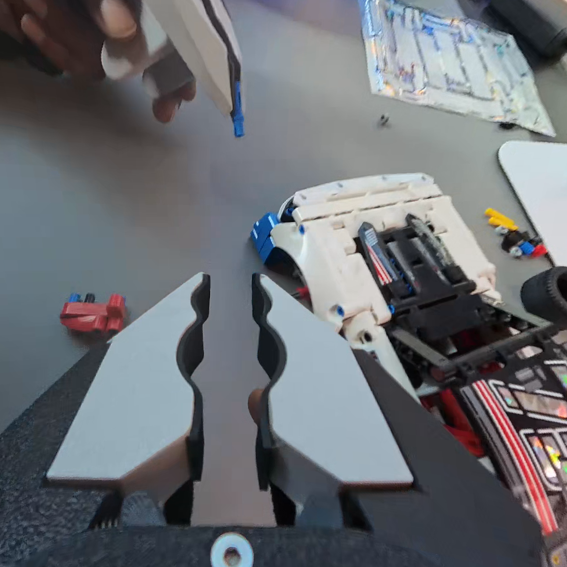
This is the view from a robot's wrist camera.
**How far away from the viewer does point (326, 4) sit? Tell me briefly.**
Point (326, 4) lies at roughly 39.0 centimeters from the camera.

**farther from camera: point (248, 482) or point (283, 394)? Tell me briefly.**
When point (248, 482) and point (283, 394) are compared by camera distance, the farther is point (248, 482).

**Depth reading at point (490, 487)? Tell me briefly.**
Seen from the camera, point (490, 487) lies at a depth of 6.5 centimeters.

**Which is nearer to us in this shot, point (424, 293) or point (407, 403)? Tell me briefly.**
Between point (407, 403) and point (424, 293), the nearer to the camera turns out to be point (407, 403).

